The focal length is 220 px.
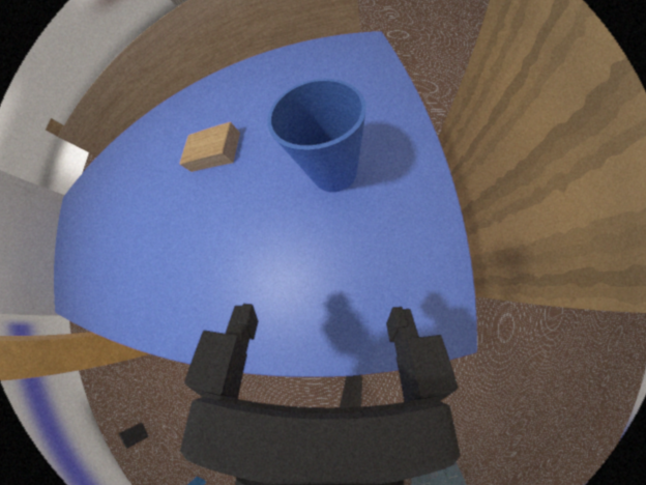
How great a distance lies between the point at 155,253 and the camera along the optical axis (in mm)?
261

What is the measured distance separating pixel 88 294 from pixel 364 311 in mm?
620

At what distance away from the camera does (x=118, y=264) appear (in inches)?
11.06

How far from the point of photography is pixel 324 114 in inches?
6.81

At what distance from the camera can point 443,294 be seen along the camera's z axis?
0.616 ft

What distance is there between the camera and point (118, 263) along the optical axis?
281mm

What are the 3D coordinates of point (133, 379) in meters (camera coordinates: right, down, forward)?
(-1.852, 1.324, 1.261)

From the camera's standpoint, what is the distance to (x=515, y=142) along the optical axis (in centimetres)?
27.1

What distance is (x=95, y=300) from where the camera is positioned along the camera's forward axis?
0.291 m

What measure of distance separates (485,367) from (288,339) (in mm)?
1289

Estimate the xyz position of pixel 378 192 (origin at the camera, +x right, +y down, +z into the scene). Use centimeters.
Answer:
(5.6, -5.1, 21.6)

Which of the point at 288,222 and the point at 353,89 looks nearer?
the point at 353,89

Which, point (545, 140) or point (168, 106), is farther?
point (168, 106)

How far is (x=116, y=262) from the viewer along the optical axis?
28.3 cm

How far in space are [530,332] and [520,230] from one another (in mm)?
1139

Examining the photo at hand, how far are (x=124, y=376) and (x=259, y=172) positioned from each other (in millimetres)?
2657

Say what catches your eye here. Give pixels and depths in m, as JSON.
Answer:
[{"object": "cup", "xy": [320, 123], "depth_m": 0.184}, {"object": "block", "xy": [210, 147], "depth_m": 0.233}]

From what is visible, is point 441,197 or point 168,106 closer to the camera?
point 441,197
